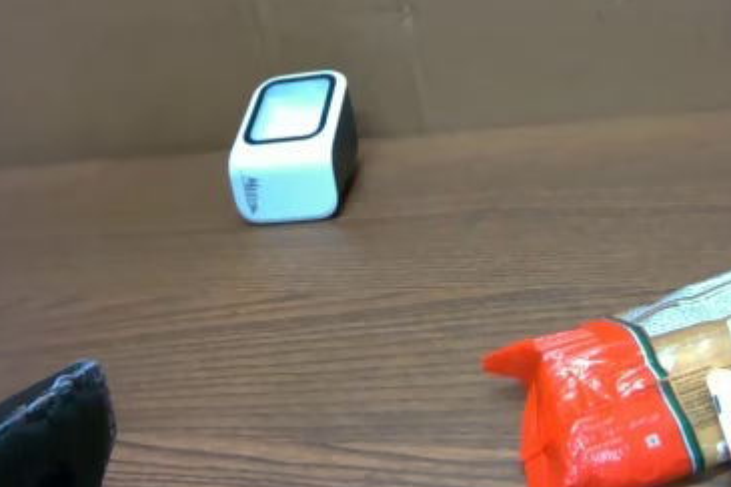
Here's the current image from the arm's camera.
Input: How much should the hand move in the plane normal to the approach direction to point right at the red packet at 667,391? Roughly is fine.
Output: 10 cm right, then 13 cm down
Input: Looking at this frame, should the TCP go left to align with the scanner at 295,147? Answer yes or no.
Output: yes
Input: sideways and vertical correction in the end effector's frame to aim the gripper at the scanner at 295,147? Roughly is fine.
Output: 10 cm left, then 13 cm down
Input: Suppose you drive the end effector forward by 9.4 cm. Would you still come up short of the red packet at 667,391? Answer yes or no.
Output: yes
